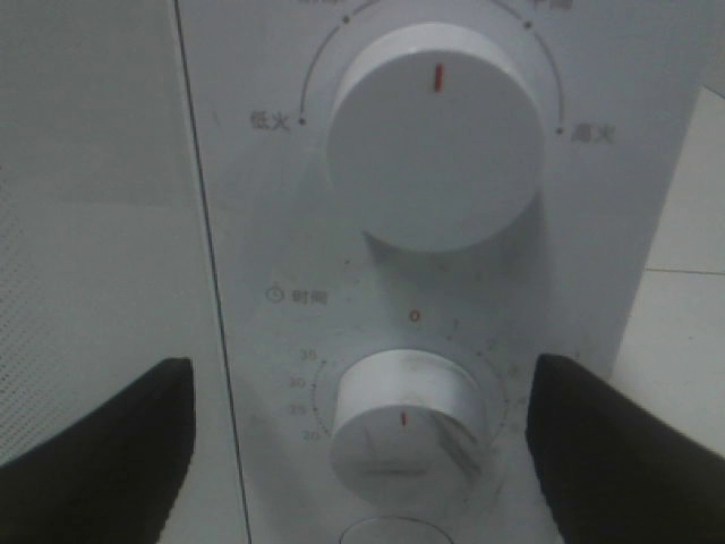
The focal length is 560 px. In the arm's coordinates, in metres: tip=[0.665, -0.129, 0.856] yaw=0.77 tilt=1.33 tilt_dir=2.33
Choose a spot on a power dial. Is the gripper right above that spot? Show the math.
Power dial: pixel (436, 149)
Where the gripper would land: (363, 397)
Offset right in the image ≈ 0.008 m
Offset up in the image ≈ 0.004 m
Image right, in the arm's axes = (cos(yaw), sin(yaw)) = (cos(0.77), sin(0.77)) = (0.718, 0.696)
Image up, in the arm's axes = (-sin(yaw), cos(yaw)) = (-0.696, 0.718)
Move = offset right * image right + offset up * image up = 0.008 * (0.718, 0.696) + 0.004 * (-0.696, 0.718) = (0.003, 0.008) m
Goal = tip + move = (0.665, -0.129) + (0.003, 0.008) = (0.668, -0.121) m
Distance to move = sqrt(0.003^2 + 0.008^2) = 0.009 m
Lined up (within 0.02 m)? 0.009 < 0.02, so yes
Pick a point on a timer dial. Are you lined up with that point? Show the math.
Timer dial: pixel (402, 425)
Where the gripper would land: (363, 397)
Offset right in the image ≈ 0.009 m
Offset up in the image ≈ -0.001 m
Image right, in the arm's axes = (cos(yaw), sin(yaw)) = (cos(0.77), sin(0.77)) = (0.718, 0.696)
Image up, in the arm's axes = (-sin(yaw), cos(yaw)) = (-0.696, 0.718)
Move = offset right * image right + offset up * image up = 0.009 * (0.718, 0.696) + (-0.001) * (-0.696, 0.718) = (0.007, 0.006) m
Goal = tip + move = (0.665, -0.129) + (0.007, 0.006) = (0.672, -0.123) m
Distance to move = sqrt(0.007^2 + 0.006^2) = 0.009 m
Lined up (within 0.02 m)? 0.009 < 0.02, so yes
